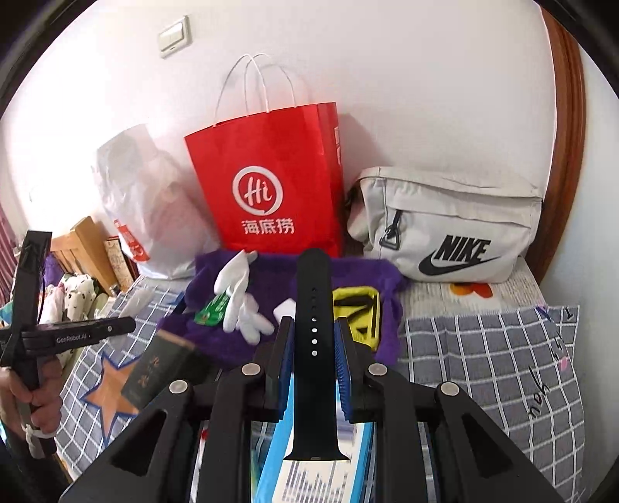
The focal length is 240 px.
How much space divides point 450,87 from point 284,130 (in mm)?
305

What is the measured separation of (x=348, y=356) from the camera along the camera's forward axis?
0.086 m

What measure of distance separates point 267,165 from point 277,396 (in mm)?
318

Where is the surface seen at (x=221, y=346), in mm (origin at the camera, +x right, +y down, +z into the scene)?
(-136, 121, 316)

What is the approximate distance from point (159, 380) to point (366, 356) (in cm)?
26.6

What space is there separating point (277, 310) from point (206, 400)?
0.237 m

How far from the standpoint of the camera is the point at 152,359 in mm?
241

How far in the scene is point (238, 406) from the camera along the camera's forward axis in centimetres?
5.8

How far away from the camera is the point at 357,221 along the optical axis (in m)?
0.386

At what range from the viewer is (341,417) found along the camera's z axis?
0.182 metres

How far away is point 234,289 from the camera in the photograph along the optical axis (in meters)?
0.327

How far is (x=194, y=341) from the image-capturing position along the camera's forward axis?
0.321m

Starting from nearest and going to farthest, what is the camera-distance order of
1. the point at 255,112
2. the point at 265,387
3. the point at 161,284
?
1. the point at 265,387
2. the point at 255,112
3. the point at 161,284

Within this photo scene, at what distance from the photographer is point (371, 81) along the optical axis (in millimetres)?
310

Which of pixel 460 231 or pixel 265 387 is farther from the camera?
pixel 460 231

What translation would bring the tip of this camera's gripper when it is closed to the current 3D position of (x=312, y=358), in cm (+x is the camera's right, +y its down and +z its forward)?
(-0.2, 0.8, -2.4)

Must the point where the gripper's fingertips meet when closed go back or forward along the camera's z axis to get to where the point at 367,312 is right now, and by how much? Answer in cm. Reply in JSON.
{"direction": "forward", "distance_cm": 18.5}

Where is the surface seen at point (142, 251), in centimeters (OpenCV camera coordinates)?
(-33.6, -2.3, 37.8)

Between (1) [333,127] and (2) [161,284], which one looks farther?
(2) [161,284]

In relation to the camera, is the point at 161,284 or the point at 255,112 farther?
the point at 161,284

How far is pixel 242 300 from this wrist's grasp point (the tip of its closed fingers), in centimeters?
22.1

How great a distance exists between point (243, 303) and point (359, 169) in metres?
0.310

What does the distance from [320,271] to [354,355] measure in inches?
2.43

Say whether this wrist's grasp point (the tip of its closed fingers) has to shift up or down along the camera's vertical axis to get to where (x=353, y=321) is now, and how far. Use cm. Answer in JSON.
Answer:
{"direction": "down", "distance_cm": 4.1}

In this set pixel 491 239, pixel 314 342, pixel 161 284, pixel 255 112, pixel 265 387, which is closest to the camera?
pixel 265 387

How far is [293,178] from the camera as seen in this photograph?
0.328 meters

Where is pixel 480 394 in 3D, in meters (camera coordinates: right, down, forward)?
(0.206, 0.163, 0.210)
